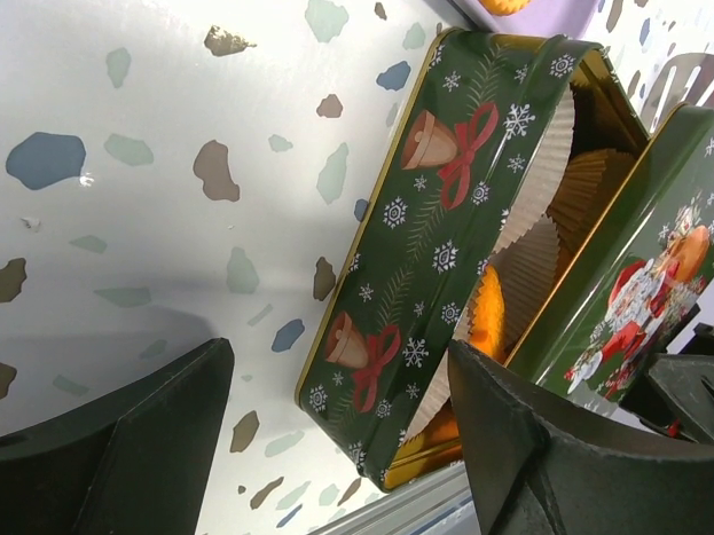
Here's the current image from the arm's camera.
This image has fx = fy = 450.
Does the spot at pixel [250, 289] or the spot at pixel [399, 500] sit farther from the camera? The spot at pixel [399, 500] sits farther back.
Is it more than 200 mm from the camera to the spot at pixel [17, 294]? no
Quick sanity check: the spot at pixel [557, 521] more than 48 mm out from the camera? yes
Which sits closer to the camera, the spot at pixel [551, 317] or the spot at pixel [321, 174], in this frame? It looks like the spot at pixel [321, 174] is nearer.
In this picture, how far from the camera is the spot at pixel [510, 144]? 137 mm, roughly.
